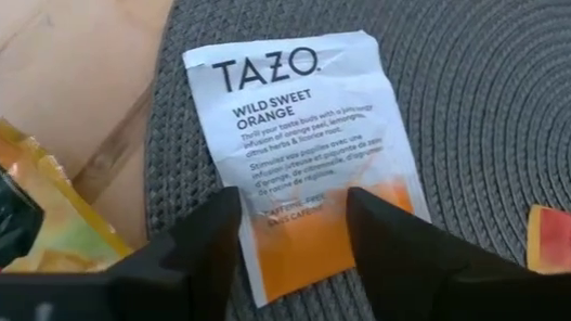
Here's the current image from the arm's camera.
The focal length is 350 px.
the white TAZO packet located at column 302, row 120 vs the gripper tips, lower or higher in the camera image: Higher.
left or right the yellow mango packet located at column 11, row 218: Left.
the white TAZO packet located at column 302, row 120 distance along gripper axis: 5 mm.
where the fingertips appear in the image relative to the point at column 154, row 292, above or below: Above.
